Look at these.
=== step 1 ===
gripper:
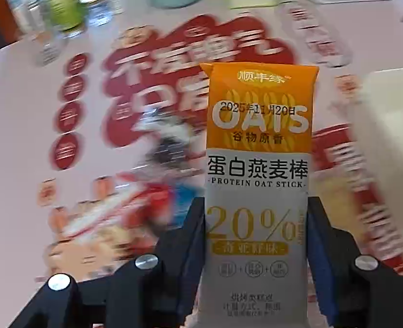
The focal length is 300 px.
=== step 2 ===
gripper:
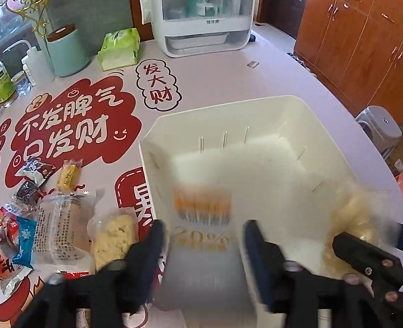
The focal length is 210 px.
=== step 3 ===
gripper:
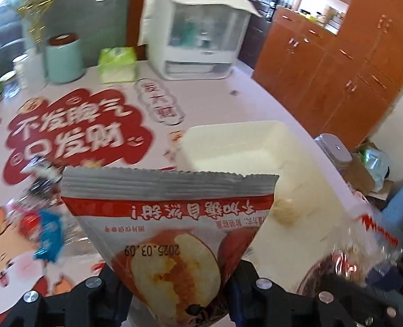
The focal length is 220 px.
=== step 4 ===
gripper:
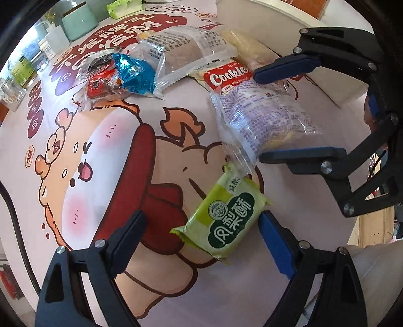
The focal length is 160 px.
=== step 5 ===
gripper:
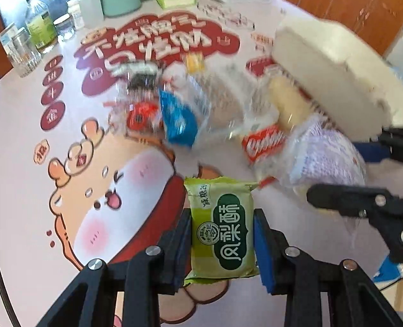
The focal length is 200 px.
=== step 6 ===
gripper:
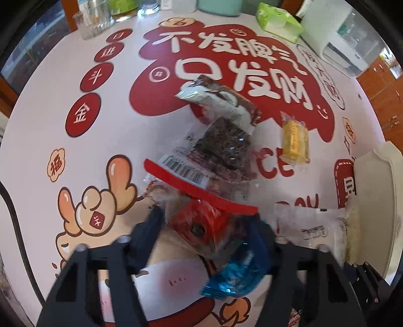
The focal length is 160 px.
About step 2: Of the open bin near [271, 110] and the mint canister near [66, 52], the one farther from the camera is the mint canister.
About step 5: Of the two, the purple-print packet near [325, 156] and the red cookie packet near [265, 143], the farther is the red cookie packet.
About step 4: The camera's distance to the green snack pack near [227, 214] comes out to 10 cm.
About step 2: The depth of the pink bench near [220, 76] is 46 cm.
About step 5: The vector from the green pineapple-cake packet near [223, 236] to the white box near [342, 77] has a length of 26 cm.
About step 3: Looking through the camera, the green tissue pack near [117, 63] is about 50 cm away.
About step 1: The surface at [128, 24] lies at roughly 56 cm from the camera.
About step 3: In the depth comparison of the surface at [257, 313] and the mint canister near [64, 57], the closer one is the surface at [257, 313].
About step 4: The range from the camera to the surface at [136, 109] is 14 cm.
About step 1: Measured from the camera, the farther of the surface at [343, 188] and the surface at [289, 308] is the surface at [343, 188].
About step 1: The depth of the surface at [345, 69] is 42 cm.
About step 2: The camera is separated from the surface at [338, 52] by 139 cm.
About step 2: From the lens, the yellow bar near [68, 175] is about 29 cm away.
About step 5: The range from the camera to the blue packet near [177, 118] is 20 cm.
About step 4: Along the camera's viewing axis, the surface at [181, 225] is 12 cm out.
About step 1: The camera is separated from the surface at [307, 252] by 10 cm.
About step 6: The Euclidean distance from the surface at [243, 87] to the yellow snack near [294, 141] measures 9 cm.
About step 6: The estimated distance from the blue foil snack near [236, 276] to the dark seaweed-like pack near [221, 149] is 10 cm.
